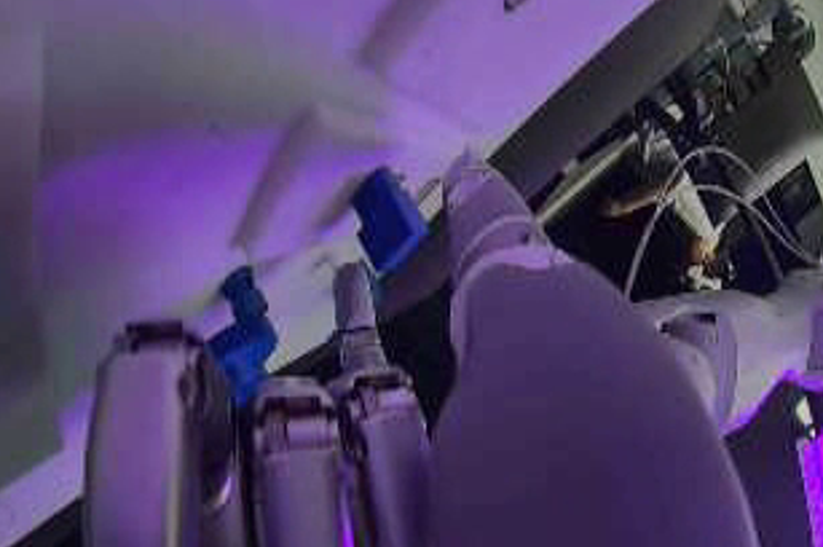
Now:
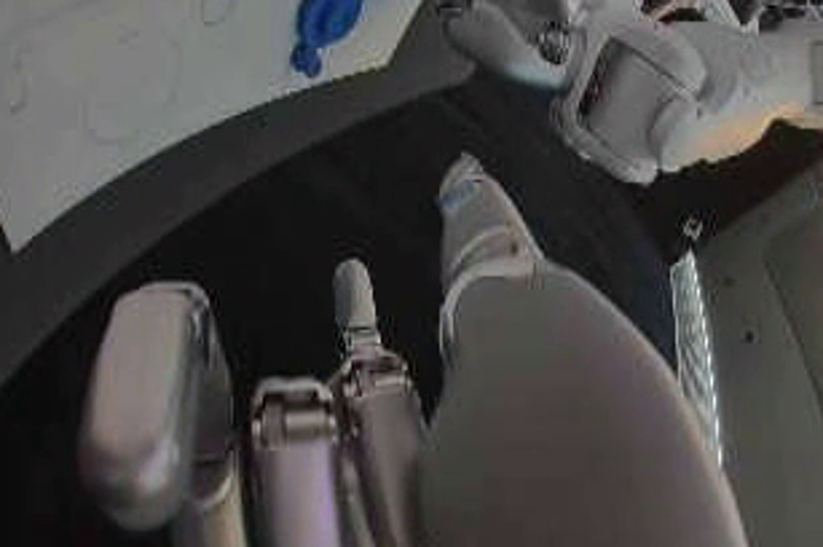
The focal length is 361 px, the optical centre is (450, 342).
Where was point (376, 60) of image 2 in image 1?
[310, 346]
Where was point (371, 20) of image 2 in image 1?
[296, 331]
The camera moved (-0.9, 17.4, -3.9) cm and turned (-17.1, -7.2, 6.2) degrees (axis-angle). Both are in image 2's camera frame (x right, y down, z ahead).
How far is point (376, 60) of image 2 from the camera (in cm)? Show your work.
In image 1: (310, 346)
Lens distortion: too large to triangulate
Depth ≈ 35.3 cm
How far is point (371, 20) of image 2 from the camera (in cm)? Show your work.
In image 1: (296, 331)
Lens distortion: too large to triangulate
Depth ≈ 28.4 cm
